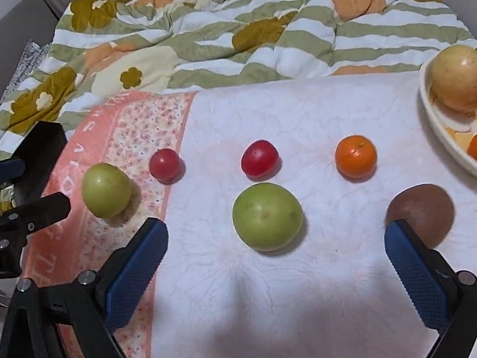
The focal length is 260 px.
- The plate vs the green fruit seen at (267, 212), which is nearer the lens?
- The green fruit.
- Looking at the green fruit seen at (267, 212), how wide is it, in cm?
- 4.8 cm.
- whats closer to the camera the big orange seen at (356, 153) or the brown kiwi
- The brown kiwi.
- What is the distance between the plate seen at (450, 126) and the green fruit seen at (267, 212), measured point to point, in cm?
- 21.6 cm.
